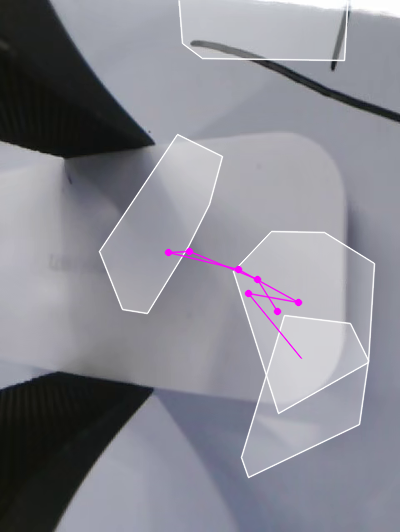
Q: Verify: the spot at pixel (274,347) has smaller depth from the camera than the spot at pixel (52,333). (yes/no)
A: yes
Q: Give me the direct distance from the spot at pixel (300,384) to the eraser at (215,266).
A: Straight-line distance, the spot at pixel (300,384) to the eraser at (215,266): 1.3 in.
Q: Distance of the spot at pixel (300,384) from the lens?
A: The camera sees the spot at pixel (300,384) at a depth of 3.6 in.
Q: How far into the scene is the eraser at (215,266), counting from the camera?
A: The picture puts the eraser at (215,266) at a depth of 3.9 in.
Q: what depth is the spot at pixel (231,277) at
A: In this image, the depth of the spot at pixel (231,277) is roughly 3.8 in.
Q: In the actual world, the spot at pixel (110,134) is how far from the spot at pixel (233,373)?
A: Measured in 3D, the distance from the spot at pixel (110,134) to the spot at pixel (233,373) is 2.5 in.
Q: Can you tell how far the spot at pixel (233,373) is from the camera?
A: From the look of it, the spot at pixel (233,373) is 3.8 in from the camera.
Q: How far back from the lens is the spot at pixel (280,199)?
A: The spot at pixel (280,199) lies at roughly 3.7 in from the camera.
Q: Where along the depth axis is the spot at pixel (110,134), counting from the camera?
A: The estimated depth of the spot at pixel (110,134) from the camera is 3.8 in.
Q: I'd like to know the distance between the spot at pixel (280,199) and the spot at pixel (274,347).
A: From the spot at pixel (280,199) to the spot at pixel (274,347) it is 1.3 in.
